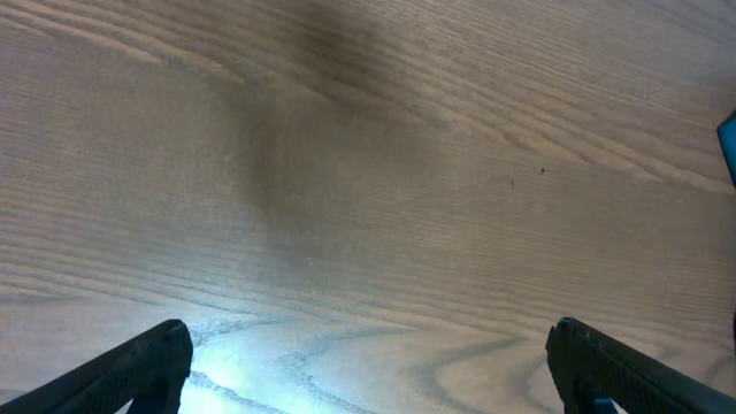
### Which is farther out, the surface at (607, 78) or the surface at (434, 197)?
The surface at (607, 78).

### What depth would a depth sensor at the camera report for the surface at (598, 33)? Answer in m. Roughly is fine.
0.40 m.

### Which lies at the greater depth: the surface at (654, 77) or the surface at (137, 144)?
The surface at (654, 77).

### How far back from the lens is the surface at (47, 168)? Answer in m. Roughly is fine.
0.26 m.

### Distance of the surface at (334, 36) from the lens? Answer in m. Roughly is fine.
0.32 m.

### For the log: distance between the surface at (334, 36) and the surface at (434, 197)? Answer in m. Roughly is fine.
0.17 m.

